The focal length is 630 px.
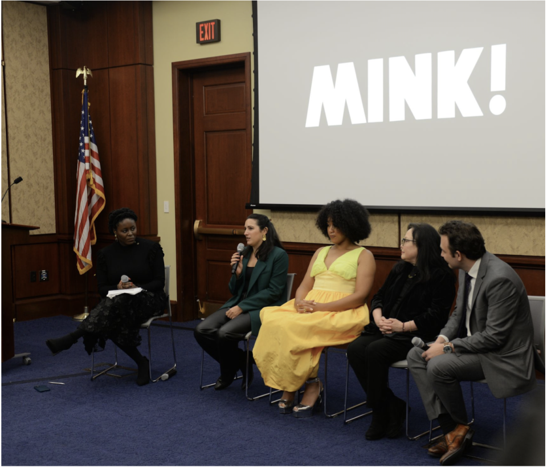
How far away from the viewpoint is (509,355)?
293cm

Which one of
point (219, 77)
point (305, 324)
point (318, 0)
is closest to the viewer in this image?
point (305, 324)

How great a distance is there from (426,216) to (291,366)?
68.6 inches

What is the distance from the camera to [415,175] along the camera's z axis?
4684 mm

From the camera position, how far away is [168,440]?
3316 mm

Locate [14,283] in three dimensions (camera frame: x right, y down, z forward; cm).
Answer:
(-268, 52, 646)

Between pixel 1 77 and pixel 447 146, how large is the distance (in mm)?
4457

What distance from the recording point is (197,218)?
20.9 feet

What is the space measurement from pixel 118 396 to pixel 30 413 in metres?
0.56

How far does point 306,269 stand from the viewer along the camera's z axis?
532 centimetres

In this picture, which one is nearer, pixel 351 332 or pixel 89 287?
pixel 351 332

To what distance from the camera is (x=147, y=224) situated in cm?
638

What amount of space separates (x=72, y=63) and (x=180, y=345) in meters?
3.35

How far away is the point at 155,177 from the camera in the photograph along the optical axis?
6.43 metres

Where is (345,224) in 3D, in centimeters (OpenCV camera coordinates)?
(44, -5, 384)

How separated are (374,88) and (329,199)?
3.12ft

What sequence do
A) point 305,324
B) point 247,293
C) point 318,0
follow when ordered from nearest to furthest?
point 305,324 < point 247,293 < point 318,0

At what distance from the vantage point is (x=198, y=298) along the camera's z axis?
643cm

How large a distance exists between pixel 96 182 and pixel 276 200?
2069 millimetres

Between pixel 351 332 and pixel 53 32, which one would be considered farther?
pixel 53 32

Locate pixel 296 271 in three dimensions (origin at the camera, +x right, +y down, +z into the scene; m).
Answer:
(0.20, 0.33, 5.43)

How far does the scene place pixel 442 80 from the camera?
4.48 m

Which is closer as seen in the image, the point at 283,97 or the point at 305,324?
the point at 305,324
